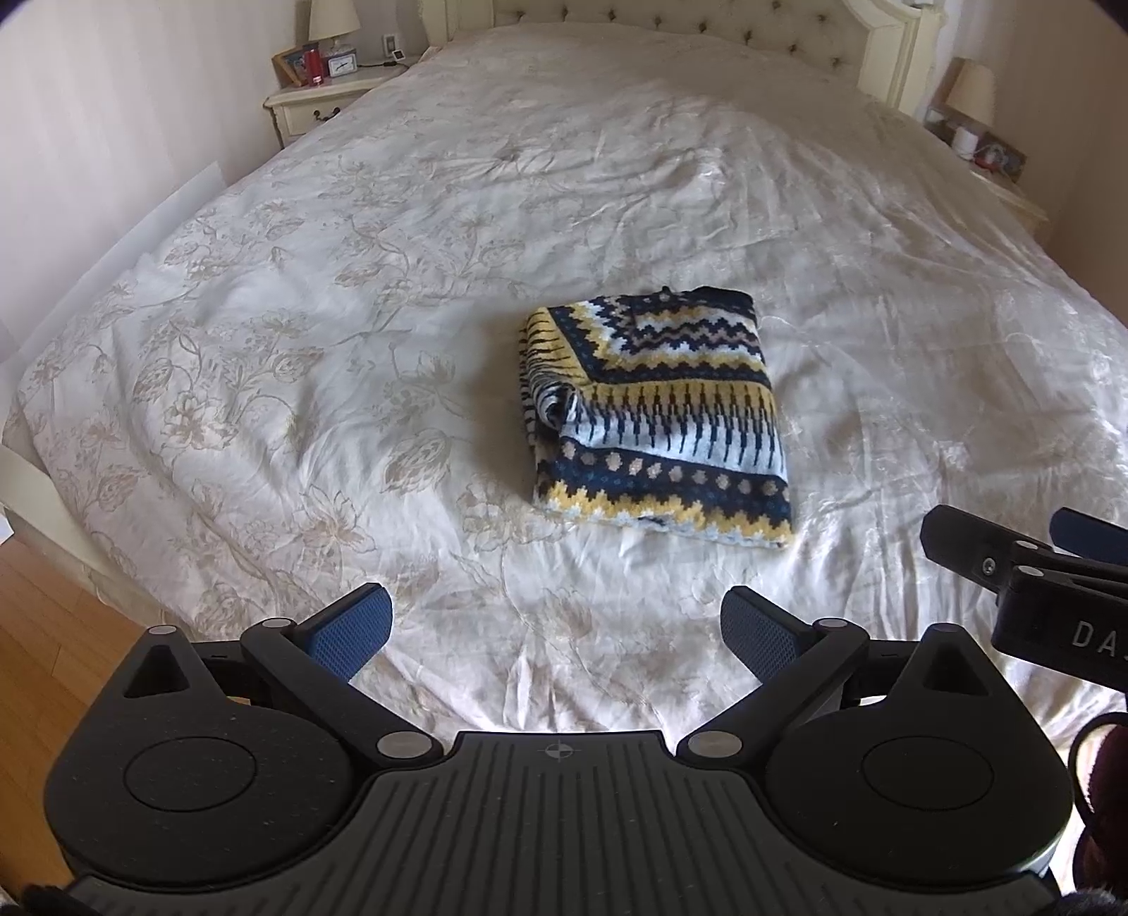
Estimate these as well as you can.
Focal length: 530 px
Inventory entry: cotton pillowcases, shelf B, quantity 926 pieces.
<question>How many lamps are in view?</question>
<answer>There are two lamps in view.</answer>
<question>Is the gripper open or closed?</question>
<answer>It is open.</answer>
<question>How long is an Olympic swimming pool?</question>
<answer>An Olympic swimming pool is 50 metres long.</answer>
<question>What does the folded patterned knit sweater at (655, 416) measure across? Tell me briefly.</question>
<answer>20.2 cm wide.</answer>
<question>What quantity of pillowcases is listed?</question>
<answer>The entry lists 926 pieces.</answer>
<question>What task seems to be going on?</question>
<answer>Someone seems to be folding a patterned knit garment on a bed.</answer>
